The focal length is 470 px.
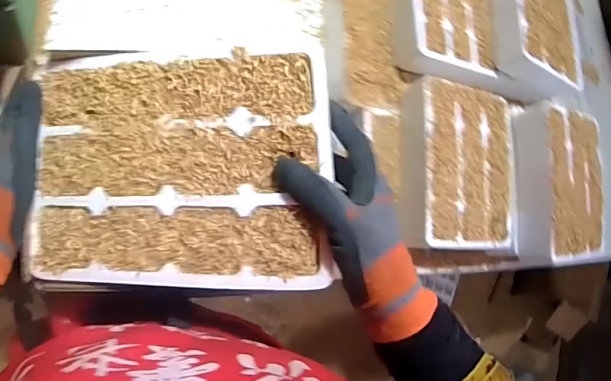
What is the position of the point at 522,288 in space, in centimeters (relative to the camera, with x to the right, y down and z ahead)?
(115.7, 51.8, 225.5)

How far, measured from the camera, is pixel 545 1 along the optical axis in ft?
2.390

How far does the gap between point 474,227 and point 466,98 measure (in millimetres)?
194

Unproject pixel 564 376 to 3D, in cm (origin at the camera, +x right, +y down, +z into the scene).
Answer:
(153.7, 107.1, 226.6)

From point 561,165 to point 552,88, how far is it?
44.6 centimetres

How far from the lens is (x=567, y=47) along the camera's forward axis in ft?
2.445

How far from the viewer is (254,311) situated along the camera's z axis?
1.498 m

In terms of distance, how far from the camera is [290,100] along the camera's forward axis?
1.107ft

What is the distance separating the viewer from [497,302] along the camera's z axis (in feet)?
7.097

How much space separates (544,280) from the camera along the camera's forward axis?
2327 millimetres

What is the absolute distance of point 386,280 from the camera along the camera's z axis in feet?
1.030

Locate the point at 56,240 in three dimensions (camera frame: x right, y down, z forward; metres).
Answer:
(-0.192, 0.042, 0.329)

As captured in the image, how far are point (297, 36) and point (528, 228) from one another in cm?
49.0

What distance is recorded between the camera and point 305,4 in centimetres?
75.9

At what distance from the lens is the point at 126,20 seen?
2.031ft
